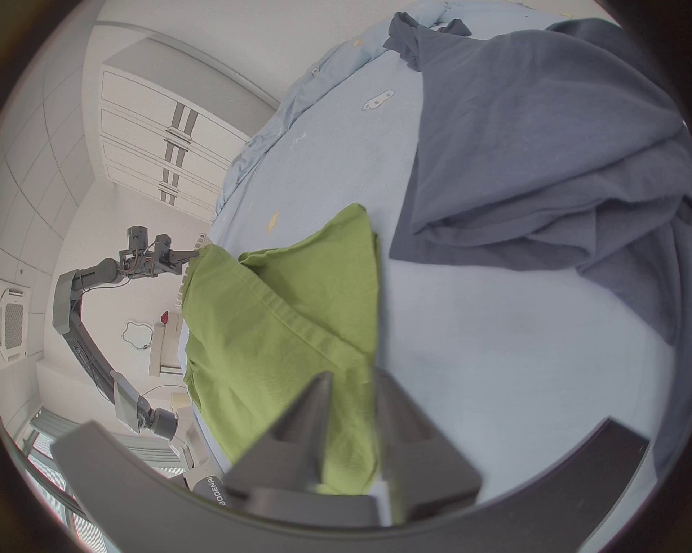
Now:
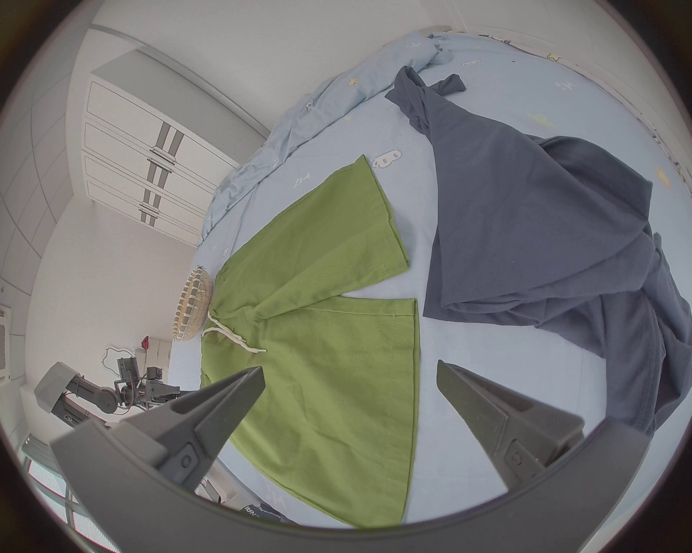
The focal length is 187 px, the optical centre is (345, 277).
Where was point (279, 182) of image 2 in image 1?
[280, 147]
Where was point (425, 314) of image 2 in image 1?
[392, 255]
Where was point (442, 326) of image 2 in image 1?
[416, 272]
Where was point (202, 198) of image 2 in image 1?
[219, 176]
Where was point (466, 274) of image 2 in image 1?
[450, 178]
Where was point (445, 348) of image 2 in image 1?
[421, 307]
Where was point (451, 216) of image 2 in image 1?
[433, 121]
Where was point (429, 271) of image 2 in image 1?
[406, 197]
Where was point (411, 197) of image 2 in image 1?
[397, 126]
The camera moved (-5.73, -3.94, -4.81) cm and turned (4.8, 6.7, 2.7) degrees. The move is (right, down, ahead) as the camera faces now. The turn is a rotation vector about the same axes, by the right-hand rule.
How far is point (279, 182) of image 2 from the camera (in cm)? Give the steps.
In image 1: (280, 147)
Lens distortion: too large to triangulate
Estimated depth ~ 50.7 cm
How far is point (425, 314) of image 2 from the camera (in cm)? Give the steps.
In image 1: (392, 255)
Lens distortion: small
With the camera's turn undone = (392, 255) rotated by (-4.8, -6.7, -2.7) degrees = (368, 269)
Parallax in x = 368 - 425 = -57 px
Pixels from centre = 368 - 345 = 23 px
Depth = (focal length * move right - pixels from centre * move ahead) / parallax = (187 * (-5.73) - 23 * (-4.81)) / (-57) = (-1071.51 - (-110.63)) / (-57) = -960.88 / (-57) = 16.9 cm
